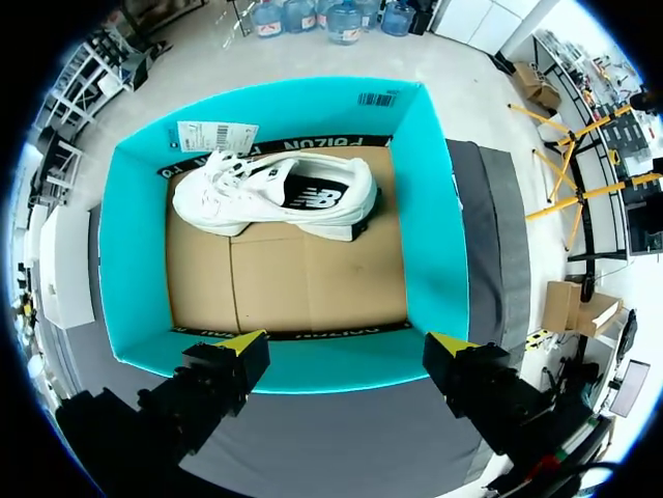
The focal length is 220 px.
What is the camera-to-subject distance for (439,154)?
17.2cm

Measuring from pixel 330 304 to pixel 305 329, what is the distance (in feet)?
0.17

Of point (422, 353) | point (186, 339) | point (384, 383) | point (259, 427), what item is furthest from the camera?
point (259, 427)

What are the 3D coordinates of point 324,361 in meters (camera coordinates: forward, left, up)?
(0.198, 0.022, -0.106)

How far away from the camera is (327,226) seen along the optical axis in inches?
10.53

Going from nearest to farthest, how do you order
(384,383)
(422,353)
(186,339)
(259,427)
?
(384,383) < (422,353) < (186,339) < (259,427)

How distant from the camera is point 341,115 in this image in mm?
224

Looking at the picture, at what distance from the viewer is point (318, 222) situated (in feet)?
0.77

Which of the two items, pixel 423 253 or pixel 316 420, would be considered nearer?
pixel 423 253

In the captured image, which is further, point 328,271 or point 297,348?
point 328,271

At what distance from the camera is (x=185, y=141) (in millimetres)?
202

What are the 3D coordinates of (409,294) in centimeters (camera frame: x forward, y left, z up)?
(29.0, -8.7, -5.4)

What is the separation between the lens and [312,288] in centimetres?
29.7

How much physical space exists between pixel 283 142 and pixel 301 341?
27.2 cm

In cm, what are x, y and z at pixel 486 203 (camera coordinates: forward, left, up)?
(33.1, -25.4, 9.4)

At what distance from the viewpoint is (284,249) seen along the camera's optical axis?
297 millimetres

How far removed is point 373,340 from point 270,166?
0.23 meters

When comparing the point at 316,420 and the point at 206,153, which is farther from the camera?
the point at 316,420

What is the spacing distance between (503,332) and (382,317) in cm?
26.4

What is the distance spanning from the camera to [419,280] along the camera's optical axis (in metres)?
0.26

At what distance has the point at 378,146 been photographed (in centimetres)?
31.0

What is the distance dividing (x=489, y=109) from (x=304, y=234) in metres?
1.95

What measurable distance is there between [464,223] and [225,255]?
38.5cm
